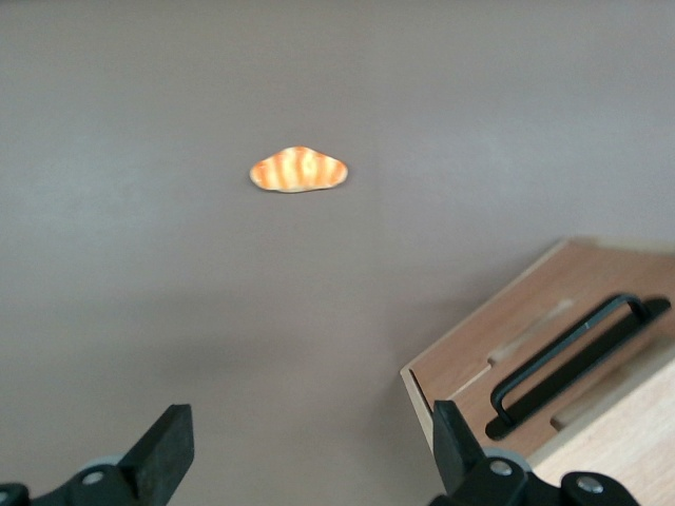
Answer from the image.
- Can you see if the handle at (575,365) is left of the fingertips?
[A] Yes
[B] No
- [B] No
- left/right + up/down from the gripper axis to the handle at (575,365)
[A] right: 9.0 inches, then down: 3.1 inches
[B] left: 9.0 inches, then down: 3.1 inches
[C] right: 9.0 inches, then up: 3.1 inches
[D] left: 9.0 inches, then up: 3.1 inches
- [A] right: 9.0 inches, then down: 3.1 inches
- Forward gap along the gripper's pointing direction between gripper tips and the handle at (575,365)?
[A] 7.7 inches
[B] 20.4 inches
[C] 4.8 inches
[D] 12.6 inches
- [A] 7.7 inches
